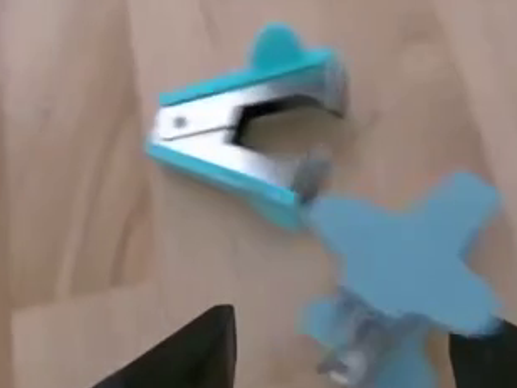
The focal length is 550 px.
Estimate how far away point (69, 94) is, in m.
0.170
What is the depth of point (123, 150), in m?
0.162
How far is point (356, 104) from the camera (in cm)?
15.3
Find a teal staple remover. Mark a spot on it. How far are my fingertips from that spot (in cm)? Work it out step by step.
Where the fingertips would meet: pixel (349, 333), depth ≈ 11.0 cm
Teal staple remover: pixel (291, 79), depth ≈ 13.9 cm
Forward = object depth − fingertip depth = 13.9 − 11.0 = 2.9 cm
Right of the fingertips ≈ -1.2 cm
Down from the fingertips ≈ -5.9 cm
Straight-line distance = √(forward² + right² + down²) = √(2.9² + (-1.2)² + (-5.9)²) = 6.7 cm
